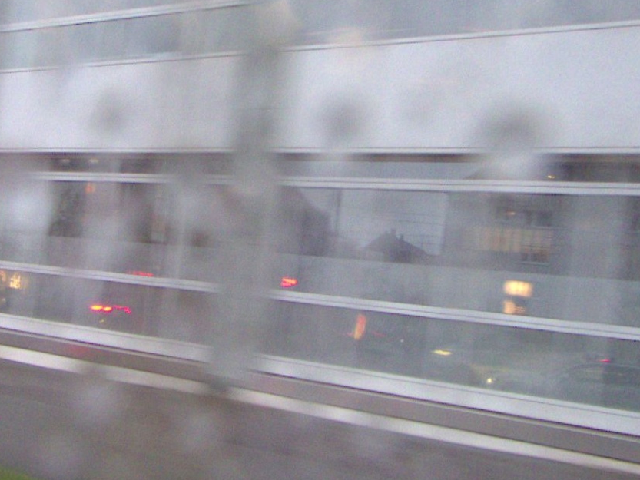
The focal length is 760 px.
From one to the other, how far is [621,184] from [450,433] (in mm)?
3088

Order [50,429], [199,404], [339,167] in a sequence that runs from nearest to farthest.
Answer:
[199,404], [50,429], [339,167]

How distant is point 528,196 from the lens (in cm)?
921

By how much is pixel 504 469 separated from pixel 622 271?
269 cm

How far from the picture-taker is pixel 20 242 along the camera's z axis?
11878 millimetres

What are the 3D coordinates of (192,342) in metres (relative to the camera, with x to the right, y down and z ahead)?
(-0.43, 0.33, 2.50)

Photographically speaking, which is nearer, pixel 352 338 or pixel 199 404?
pixel 199 404

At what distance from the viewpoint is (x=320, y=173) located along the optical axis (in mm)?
10410

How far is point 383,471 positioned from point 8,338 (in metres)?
7.41

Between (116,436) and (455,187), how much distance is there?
4.95m

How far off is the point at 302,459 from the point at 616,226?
4571mm

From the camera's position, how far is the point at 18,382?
915 centimetres

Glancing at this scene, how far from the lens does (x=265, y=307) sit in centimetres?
994

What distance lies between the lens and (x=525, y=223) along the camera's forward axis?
30.2 feet

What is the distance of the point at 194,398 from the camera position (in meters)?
2.49

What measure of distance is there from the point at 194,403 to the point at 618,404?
6.93 metres

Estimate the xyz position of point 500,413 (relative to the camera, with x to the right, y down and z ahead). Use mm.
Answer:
(1998, 1884, 8760)

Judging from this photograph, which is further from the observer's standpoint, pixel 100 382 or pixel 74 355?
pixel 74 355

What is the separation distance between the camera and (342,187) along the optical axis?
32.3 feet

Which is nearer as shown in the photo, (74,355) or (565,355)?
(565,355)

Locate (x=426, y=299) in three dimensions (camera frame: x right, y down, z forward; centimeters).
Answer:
(124, 69, 934)

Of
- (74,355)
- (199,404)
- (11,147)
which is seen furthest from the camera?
(11,147)

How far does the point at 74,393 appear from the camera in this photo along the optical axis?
851cm
